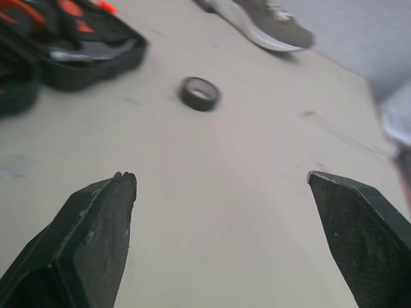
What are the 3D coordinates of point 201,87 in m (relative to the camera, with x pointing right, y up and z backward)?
(-0.006, 0.076, -0.281)

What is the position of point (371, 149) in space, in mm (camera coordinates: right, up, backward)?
(263, 9, -395)

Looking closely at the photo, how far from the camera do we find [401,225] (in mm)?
60

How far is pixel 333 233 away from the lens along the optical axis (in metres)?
0.084

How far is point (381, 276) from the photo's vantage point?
0.201 ft

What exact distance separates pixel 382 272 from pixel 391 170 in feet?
1.281

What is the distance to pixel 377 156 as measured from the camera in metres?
0.388

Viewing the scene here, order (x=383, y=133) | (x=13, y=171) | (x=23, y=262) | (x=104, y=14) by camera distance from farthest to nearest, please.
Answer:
(x=383, y=133) → (x=104, y=14) → (x=13, y=171) → (x=23, y=262)

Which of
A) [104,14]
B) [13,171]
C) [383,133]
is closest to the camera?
[13,171]

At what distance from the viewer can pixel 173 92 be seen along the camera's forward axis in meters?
0.281

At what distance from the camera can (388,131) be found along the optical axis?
18.40 inches

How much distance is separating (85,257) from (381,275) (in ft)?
0.237

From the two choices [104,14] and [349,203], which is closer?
[349,203]

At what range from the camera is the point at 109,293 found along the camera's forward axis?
0.229 ft

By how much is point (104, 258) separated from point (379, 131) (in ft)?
1.724

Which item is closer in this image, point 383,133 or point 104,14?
point 104,14

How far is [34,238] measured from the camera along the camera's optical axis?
6.0 centimetres

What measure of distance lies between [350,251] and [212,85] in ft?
0.819

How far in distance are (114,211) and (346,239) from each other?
0.072 metres

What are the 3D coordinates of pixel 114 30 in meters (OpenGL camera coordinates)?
(-0.101, 0.138, -0.274)

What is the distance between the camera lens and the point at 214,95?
0.284 metres
